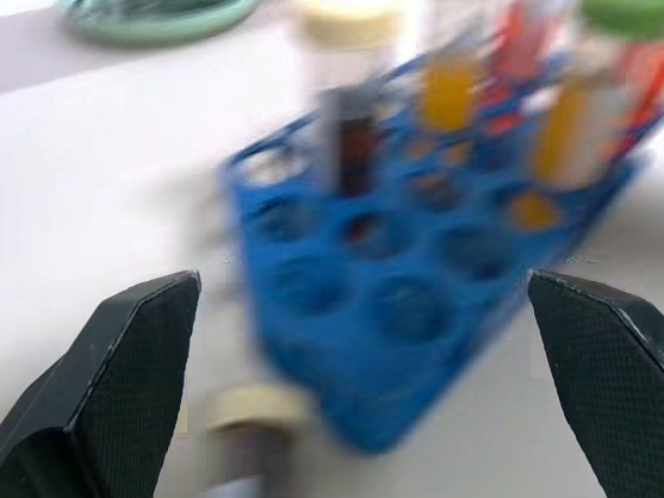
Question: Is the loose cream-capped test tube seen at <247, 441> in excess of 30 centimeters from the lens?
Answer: No.

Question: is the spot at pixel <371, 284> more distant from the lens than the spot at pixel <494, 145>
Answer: No.

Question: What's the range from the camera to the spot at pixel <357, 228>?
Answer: 19.4 centimeters.

